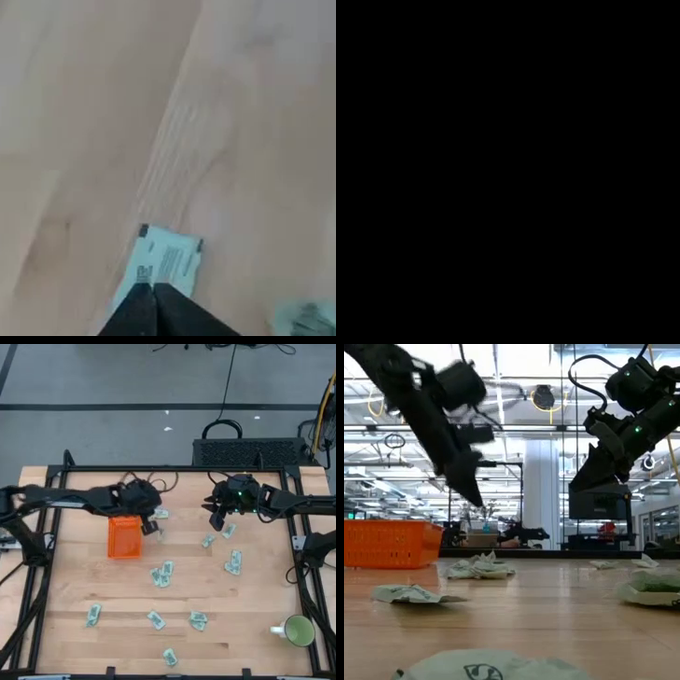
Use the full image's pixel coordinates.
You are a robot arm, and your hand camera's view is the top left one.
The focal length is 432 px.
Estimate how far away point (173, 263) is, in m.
0.213
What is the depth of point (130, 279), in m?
0.216
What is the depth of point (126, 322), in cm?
8.2
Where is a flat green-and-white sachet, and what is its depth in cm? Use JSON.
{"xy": [161, 261], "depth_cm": 21.4}
